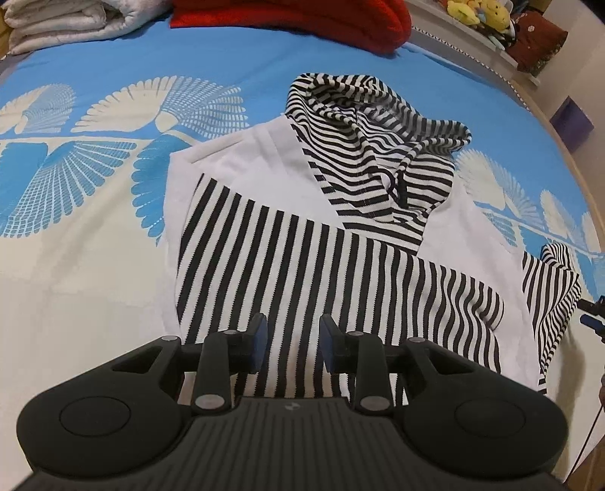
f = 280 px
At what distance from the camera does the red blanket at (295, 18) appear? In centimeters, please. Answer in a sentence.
The range from the camera to the red blanket at (295, 18) is 48.0 cm.
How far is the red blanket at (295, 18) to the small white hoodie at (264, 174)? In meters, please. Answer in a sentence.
The 3D distance between the red blanket at (295, 18) and the small white hoodie at (264, 174) comes to 0.483 m.
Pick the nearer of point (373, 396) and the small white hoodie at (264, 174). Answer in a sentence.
Comparing point (373, 396) with the small white hoodie at (264, 174), the nearer to the camera is point (373, 396).
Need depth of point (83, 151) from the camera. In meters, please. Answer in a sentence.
The distance from the camera to point (83, 151) is 0.281 m.
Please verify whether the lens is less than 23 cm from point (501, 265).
No.
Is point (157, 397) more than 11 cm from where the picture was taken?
No.
